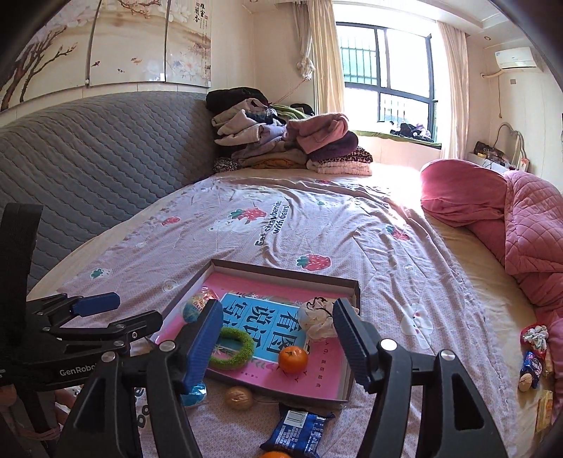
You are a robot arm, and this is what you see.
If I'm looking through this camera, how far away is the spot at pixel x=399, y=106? 2398 millimeters
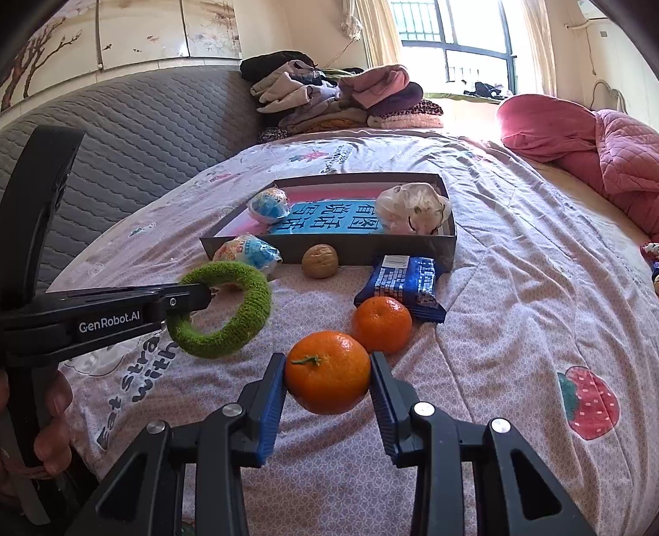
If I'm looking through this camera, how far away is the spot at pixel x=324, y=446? 122 millimeters
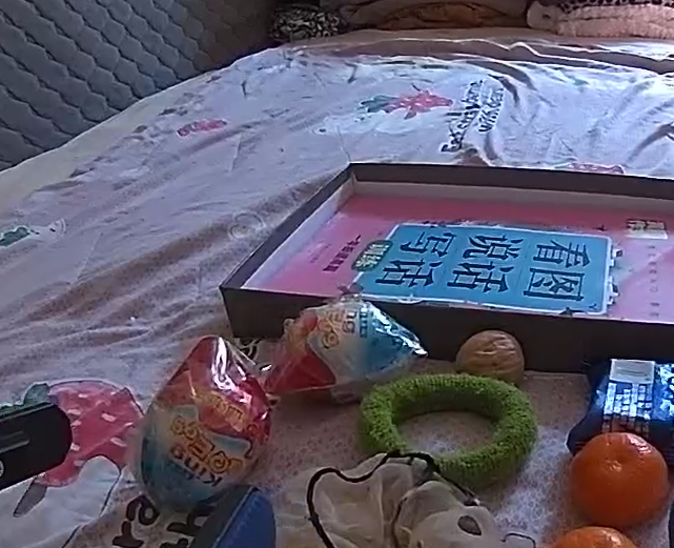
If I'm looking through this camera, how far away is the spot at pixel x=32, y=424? 167 millimeters
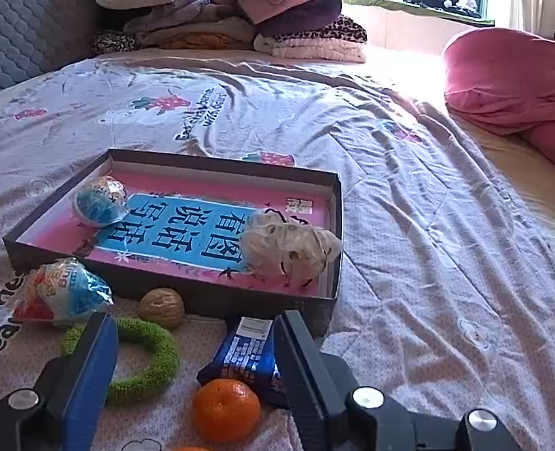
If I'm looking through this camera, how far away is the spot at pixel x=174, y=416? 225 millimeters
